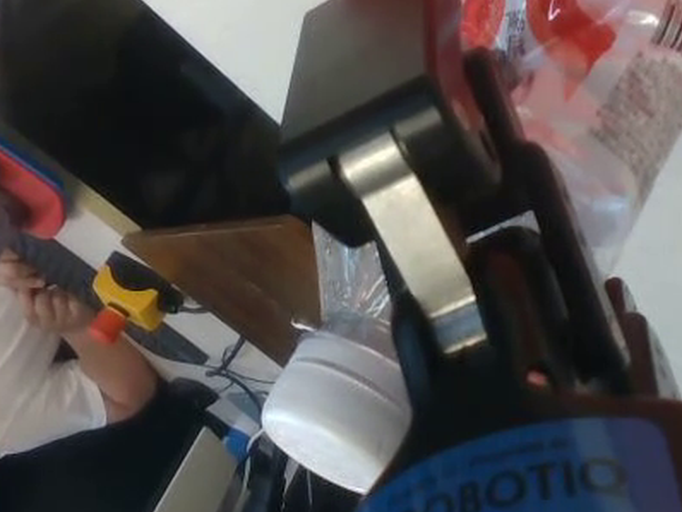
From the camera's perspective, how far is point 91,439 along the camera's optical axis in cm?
189.3

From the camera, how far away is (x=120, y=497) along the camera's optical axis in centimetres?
179.3

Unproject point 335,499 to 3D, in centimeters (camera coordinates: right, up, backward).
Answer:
(-0.7, -29.2, -125.2)

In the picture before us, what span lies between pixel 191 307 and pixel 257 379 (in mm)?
223

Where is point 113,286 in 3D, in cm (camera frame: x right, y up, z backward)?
(-27.6, -3.8, -127.9)

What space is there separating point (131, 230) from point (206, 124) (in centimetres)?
54.5

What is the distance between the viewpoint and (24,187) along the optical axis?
1.187 meters

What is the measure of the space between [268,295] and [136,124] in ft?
2.168

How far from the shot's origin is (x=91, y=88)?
1544mm

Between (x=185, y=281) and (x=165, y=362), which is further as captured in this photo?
(x=165, y=362)

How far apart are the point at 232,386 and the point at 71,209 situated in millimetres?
485

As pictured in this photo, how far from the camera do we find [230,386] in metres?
1.622

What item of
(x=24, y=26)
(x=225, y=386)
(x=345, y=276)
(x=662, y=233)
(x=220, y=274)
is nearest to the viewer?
(x=345, y=276)

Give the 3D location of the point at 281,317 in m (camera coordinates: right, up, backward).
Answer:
(-0.062, -0.065, -1.095)

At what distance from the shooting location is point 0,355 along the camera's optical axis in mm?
1606

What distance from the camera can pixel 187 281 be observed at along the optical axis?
3.849ft

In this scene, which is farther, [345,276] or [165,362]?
[165,362]

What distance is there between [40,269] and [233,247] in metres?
0.641

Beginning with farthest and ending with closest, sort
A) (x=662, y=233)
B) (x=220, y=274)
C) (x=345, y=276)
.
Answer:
(x=220, y=274), (x=662, y=233), (x=345, y=276)

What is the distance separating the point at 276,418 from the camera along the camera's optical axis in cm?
20.8

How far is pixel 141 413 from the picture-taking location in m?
1.788

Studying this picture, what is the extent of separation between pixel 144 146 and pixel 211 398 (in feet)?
1.437

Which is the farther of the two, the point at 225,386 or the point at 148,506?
the point at 225,386
